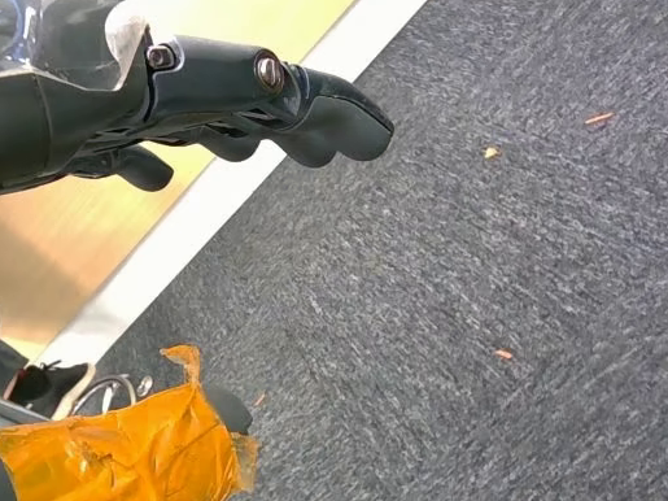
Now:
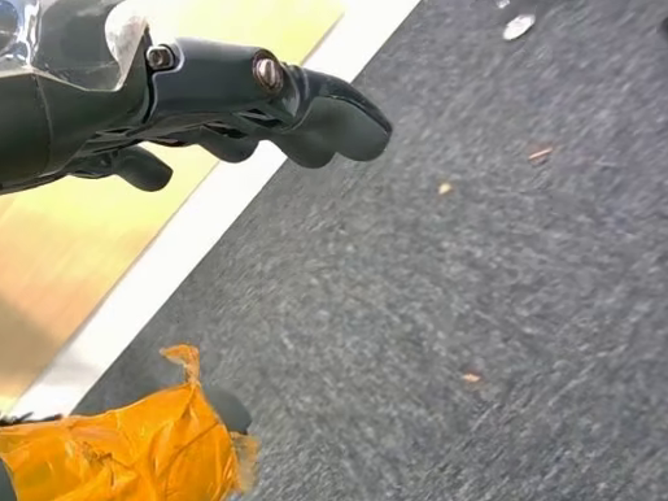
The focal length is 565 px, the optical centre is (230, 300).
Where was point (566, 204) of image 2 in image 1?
[623, 175]
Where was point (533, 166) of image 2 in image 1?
[590, 132]
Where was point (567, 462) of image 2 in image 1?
[599, 448]
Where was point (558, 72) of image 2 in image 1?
[628, 26]
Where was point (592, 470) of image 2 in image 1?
[625, 458]
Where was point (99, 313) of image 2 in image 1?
[127, 266]
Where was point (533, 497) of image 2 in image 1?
[560, 481]
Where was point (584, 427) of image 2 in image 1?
[621, 413]
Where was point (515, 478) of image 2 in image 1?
[542, 460]
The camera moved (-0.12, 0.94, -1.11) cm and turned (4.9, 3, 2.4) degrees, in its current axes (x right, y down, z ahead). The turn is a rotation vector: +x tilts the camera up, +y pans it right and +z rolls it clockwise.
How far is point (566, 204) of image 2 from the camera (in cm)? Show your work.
Same point in image 1: (623, 175)
Lens distortion: small
Corrected for the turn = (623, 175) rotated by (-4.9, -3, -2.4) degrees = (571, 213)
Parallax in y = 213 - 204 = 9 px, too small to triangulate
Depth by eye: about 47.8 cm
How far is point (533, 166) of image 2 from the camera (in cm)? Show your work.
Same point in image 1: (590, 132)
Lens distortion: small
Corrected for the turn = (590, 132) rotated by (-4.9, -3, -2.4) degrees = (537, 174)
Parallax in y = 174 - 166 = 8 px, too small to triangulate
Depth by eye: about 51.8 cm
